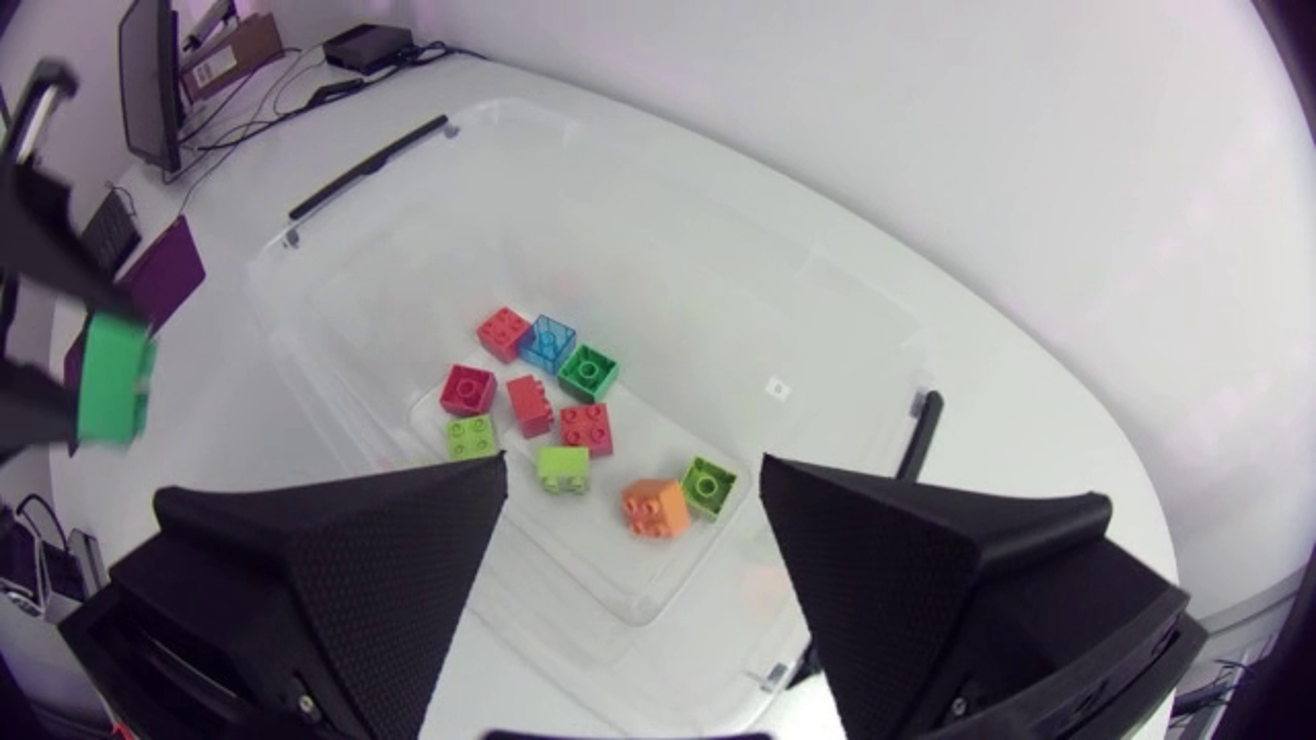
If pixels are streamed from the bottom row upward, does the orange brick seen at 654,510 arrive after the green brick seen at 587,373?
no
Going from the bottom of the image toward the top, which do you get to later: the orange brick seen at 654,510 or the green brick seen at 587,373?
the green brick
